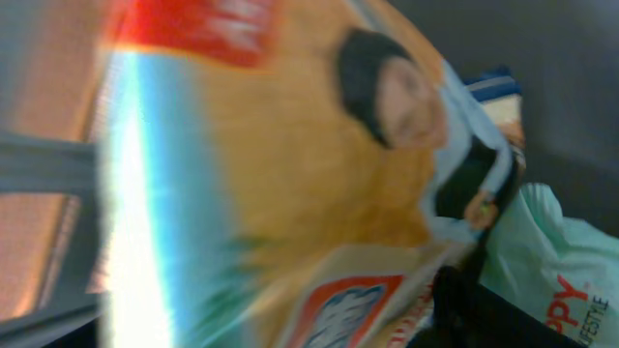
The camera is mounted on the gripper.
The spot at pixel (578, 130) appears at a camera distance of 4.3 inches.
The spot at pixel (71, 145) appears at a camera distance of 2.1 inches.
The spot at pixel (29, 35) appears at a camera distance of 1.8 inches.
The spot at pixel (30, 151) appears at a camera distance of 2.0 inches.
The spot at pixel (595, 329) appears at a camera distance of 3.2 inches.
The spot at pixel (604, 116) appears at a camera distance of 4.2 inches.
